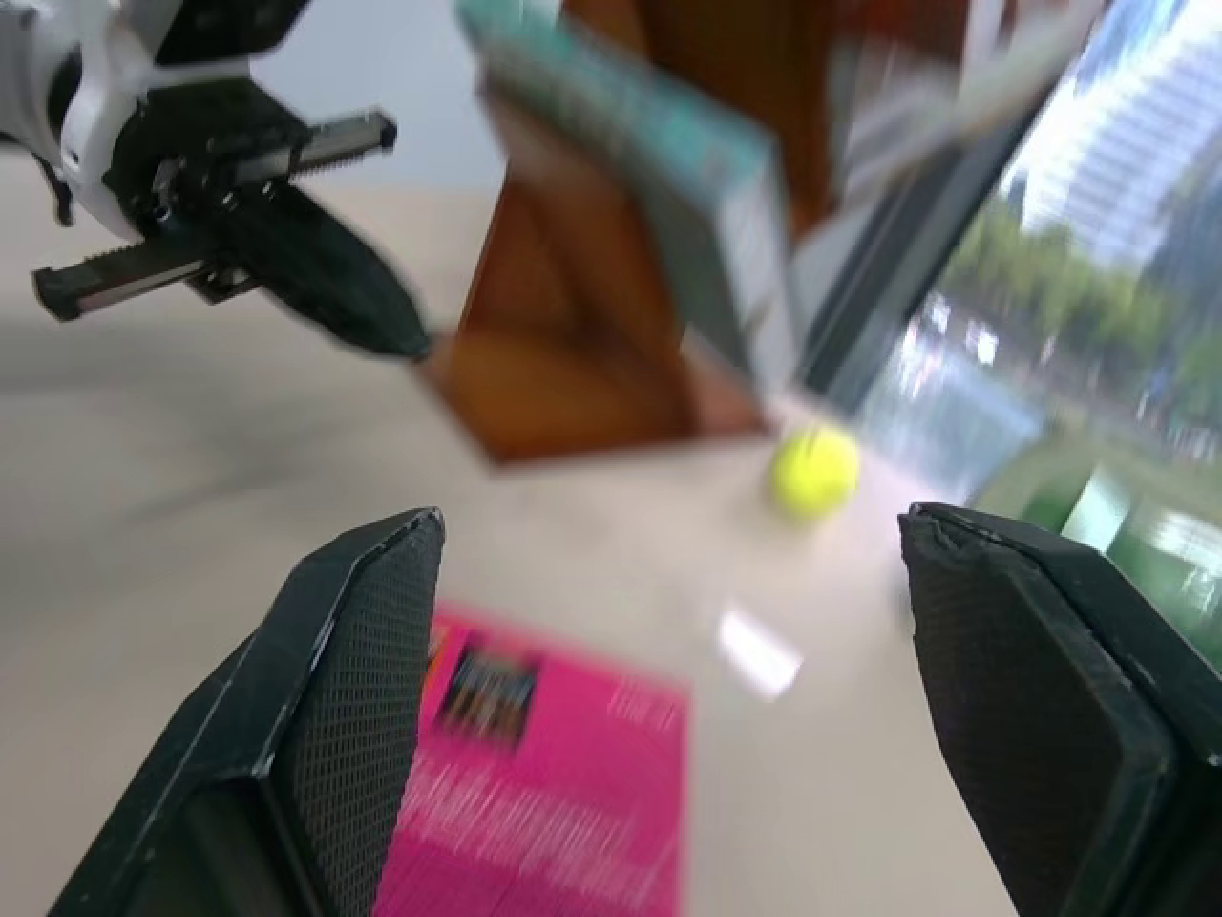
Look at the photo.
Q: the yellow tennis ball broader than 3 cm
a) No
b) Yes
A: b)
